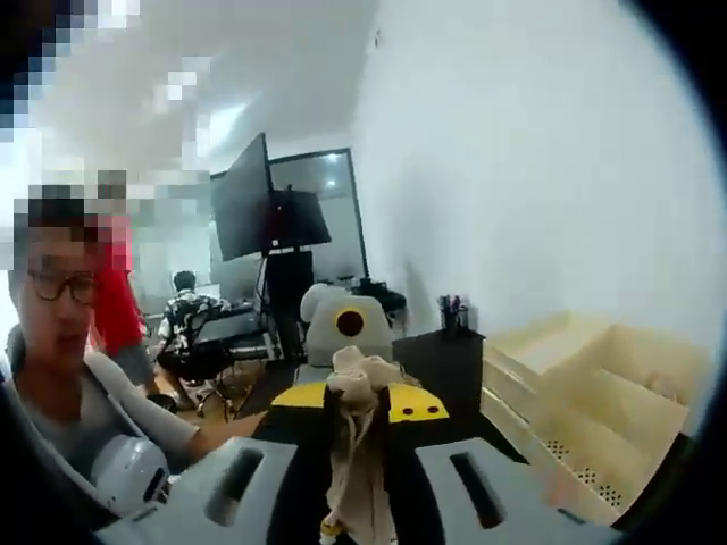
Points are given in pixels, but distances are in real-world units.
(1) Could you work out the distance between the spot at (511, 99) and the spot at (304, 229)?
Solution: ~1.15 m
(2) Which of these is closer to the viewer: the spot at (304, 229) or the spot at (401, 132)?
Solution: the spot at (401, 132)
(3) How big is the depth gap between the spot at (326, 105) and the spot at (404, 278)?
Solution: ~0.41 m
